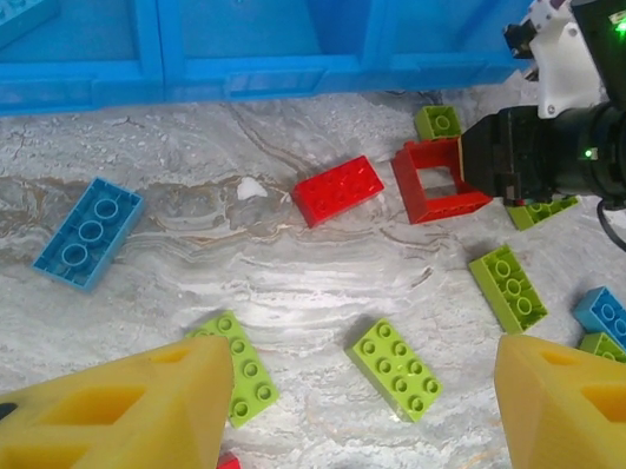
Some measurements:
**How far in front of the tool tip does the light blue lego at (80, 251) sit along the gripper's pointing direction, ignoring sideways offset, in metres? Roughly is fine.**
0.16 m

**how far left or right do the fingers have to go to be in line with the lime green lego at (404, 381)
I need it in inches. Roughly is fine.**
Right 1 in

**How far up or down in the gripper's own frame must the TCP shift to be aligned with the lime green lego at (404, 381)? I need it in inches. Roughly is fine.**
Down 7 in

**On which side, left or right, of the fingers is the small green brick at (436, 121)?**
Right

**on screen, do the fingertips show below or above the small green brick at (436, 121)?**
Below

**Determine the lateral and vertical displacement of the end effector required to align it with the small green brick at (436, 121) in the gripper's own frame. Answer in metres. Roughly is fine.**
Right 0.06 m, down 0.05 m

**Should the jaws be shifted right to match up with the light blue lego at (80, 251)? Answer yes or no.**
No

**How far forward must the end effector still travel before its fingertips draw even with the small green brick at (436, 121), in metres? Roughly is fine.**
0.32 m

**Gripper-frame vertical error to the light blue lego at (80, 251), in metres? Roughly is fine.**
Down 0.08 m

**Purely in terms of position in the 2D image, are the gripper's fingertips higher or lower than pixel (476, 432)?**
Higher

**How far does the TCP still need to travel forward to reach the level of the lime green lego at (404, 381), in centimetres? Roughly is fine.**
15 cm

